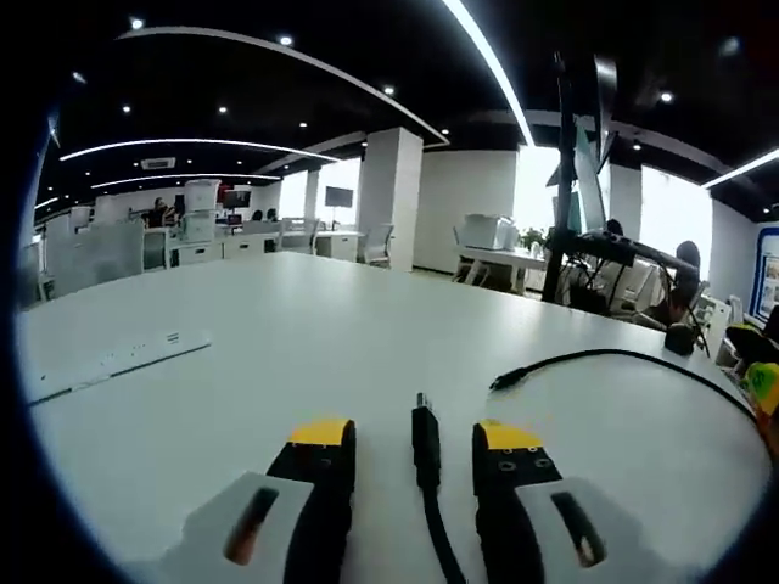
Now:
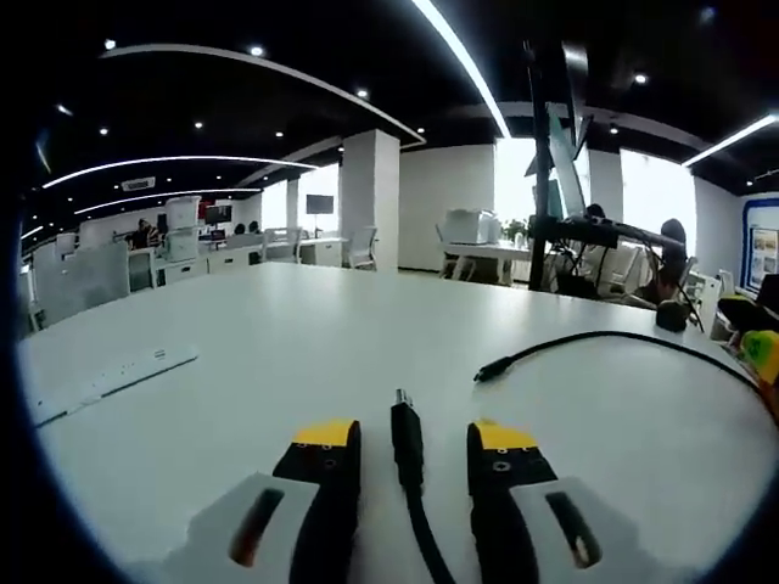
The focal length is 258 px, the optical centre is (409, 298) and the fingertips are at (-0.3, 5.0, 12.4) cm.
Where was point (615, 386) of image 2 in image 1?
[620, 404]
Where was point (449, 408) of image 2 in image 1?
[463, 412]
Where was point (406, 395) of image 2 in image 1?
[426, 399]
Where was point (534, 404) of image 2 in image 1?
[544, 415]
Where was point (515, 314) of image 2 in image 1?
[527, 323]
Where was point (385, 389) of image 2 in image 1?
[399, 392]
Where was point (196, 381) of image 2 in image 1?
[207, 369]
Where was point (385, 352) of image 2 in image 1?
[401, 352]
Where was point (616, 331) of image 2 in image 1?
[625, 350]
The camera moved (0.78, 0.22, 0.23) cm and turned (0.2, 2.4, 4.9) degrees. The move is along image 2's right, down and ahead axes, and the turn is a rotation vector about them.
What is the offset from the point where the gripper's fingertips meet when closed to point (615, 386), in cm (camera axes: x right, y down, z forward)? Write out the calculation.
In image 1: (620, 404)
Lens distortion: too large to triangulate
Estimated depth ≈ 14.4 cm
Right of the camera ≈ 16.0 cm
Down from the camera ≈ 6.8 cm
From the fingertips = (right, down, depth) - fingertips = (16.0, 6.8, 14.4) - (-0.3, 5.0, 12.4) = (16.3, 1.8, 2.0) cm
Is that point where the fingertips would close? no
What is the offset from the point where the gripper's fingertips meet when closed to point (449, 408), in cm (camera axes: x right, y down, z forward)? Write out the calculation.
In image 1: (463, 412)
Lens distortion: too large to triangulate
Estimated depth ≈ 14.5 cm
Right of the camera ≈ 2.4 cm
Down from the camera ≈ 6.6 cm
From the fingertips = (right, down, depth) - fingertips = (2.4, 6.6, 14.5) - (-0.3, 5.0, 12.4) = (2.7, 1.6, 2.1) cm
Is that point where the fingertips would close? no
